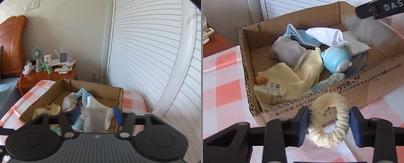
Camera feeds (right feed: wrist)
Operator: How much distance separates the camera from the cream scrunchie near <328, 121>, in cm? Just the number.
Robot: 26.7
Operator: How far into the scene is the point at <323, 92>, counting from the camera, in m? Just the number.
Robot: 0.220
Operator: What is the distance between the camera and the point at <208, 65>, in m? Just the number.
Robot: 0.418
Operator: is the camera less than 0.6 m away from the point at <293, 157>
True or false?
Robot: True
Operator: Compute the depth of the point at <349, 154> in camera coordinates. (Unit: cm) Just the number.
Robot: 23.5
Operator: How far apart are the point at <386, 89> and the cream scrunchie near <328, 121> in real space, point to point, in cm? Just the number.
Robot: 10.5
